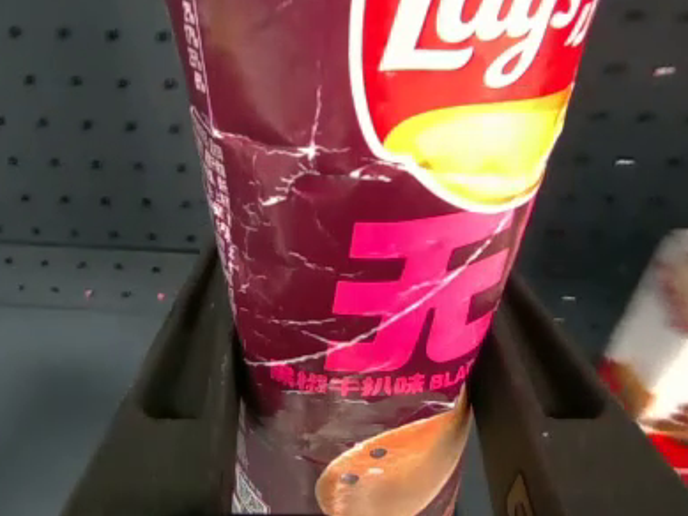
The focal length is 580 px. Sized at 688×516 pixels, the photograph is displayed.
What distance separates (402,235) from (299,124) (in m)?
0.02

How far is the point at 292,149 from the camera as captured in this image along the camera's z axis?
0.06 m

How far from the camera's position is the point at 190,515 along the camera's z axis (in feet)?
0.22

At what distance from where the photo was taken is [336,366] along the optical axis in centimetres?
8.1

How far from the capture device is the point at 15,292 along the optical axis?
0.39 metres

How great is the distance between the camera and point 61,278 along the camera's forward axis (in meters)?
0.38

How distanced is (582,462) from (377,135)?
0.05 m

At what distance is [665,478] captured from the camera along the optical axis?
7.3cm

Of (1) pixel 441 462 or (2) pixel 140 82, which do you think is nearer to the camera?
(1) pixel 441 462

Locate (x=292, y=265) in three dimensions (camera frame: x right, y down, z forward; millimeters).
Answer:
(-6, 1, 71)

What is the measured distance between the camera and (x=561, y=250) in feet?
1.17

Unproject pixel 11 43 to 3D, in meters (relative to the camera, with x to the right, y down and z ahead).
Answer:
(-0.176, -0.114, 0.293)

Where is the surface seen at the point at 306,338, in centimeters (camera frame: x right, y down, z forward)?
(-0.5, 1.1, 7.9)

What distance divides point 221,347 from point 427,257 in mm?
38

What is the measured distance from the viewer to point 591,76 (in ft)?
0.96

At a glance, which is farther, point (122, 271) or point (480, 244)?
point (122, 271)

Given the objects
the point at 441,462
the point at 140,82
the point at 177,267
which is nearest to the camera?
the point at 441,462

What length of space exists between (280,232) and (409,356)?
0.03 metres

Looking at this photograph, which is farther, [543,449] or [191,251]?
[191,251]

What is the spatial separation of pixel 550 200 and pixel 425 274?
285 millimetres

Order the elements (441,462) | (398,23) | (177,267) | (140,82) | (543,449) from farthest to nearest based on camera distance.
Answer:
(177,267) → (140,82) → (441,462) → (543,449) → (398,23)

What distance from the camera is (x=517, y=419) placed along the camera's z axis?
8.3cm

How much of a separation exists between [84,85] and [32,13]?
0.04 m
